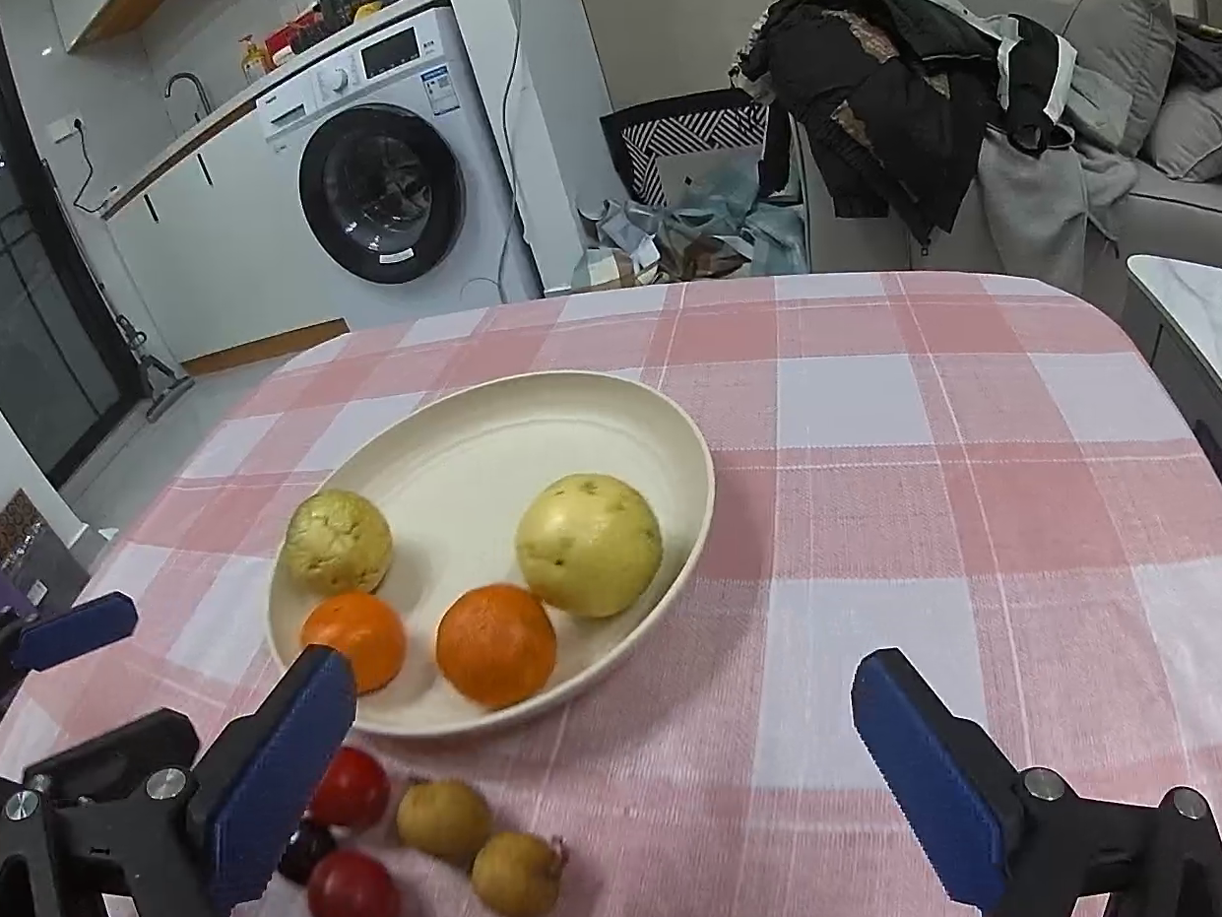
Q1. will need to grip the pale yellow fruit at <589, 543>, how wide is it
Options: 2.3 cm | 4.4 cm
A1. 4.4 cm

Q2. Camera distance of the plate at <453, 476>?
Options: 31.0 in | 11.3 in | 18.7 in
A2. 11.3 in

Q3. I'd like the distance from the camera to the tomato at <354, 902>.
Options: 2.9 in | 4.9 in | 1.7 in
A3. 4.9 in

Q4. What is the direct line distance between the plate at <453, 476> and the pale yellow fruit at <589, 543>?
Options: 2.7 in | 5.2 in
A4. 5.2 in

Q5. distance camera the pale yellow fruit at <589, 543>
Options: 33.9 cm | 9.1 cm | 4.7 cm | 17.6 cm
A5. 17.6 cm

